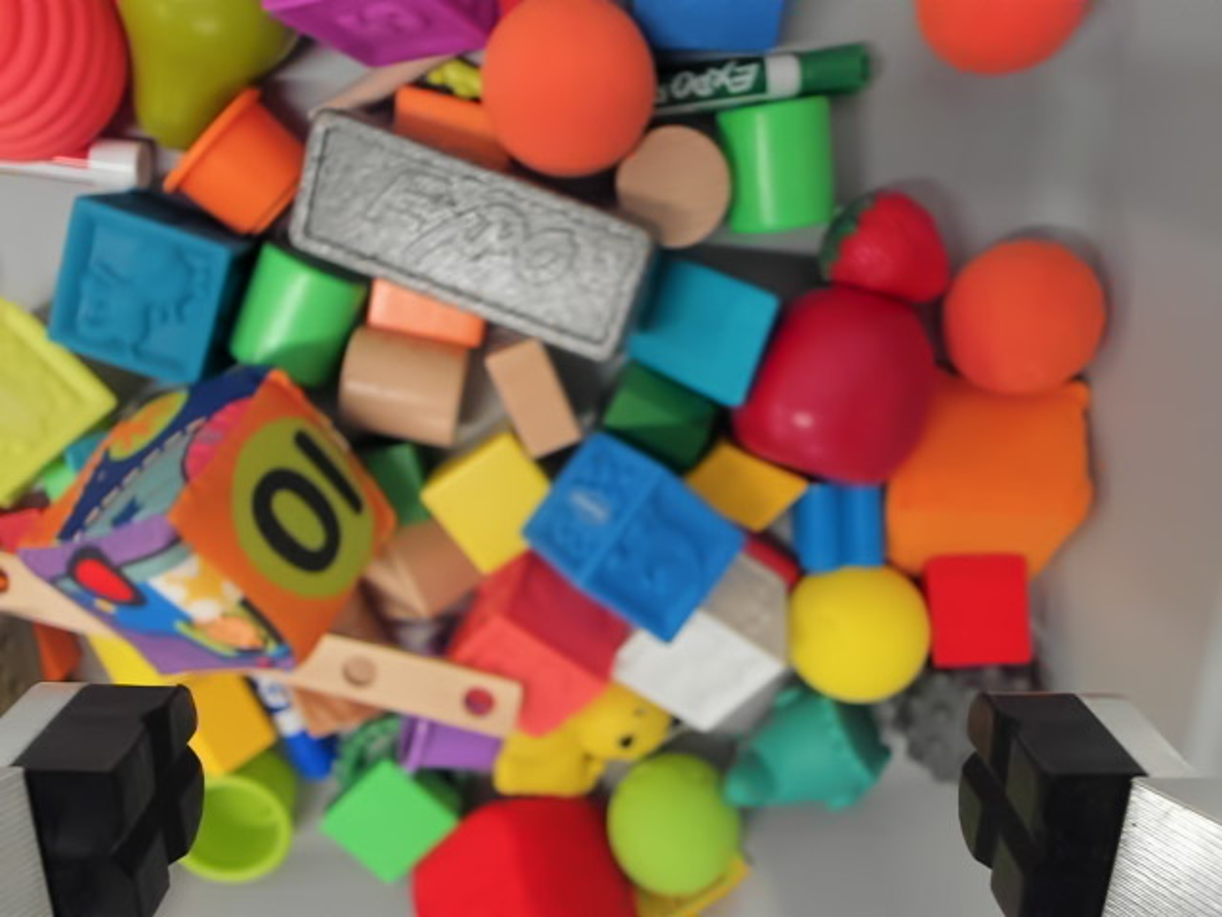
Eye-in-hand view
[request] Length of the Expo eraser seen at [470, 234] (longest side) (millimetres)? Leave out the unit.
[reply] 128
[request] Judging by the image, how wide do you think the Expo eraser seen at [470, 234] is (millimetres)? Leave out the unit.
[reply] 49
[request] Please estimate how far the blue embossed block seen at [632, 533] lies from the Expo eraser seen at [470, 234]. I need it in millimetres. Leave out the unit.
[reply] 122
